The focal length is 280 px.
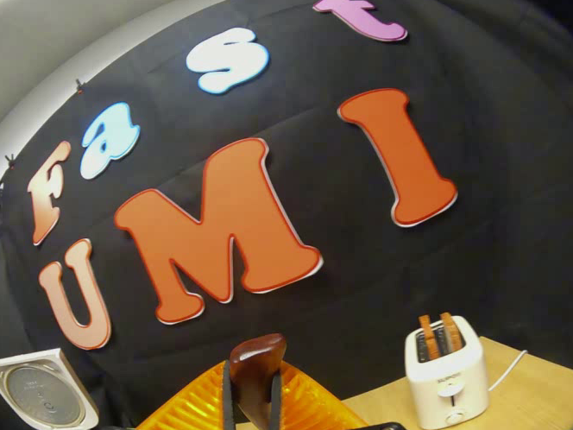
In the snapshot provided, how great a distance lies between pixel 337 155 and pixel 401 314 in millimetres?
291

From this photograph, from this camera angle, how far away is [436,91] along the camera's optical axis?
399mm

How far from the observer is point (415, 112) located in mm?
397

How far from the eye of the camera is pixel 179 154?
0.414 m

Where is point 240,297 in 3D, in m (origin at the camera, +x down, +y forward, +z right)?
(0.133, 0.372, -0.064)

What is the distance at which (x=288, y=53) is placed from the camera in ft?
1.412

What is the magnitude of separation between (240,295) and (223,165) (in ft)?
0.723

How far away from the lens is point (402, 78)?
40.5 cm

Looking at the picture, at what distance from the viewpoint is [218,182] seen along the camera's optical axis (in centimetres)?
39.8

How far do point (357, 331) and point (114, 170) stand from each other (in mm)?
503

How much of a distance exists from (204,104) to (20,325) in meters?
0.622

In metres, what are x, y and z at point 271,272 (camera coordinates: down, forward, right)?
(0.090, 0.376, -0.020)

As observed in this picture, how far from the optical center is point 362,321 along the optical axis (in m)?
0.378

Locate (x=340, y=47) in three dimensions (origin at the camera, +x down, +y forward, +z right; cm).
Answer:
(-35.4, 42.3, 11.3)

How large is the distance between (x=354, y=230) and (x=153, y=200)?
12.27 inches

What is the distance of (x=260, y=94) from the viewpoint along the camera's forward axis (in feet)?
1.398

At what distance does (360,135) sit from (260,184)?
0.582 feet

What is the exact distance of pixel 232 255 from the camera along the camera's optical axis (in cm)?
38.6
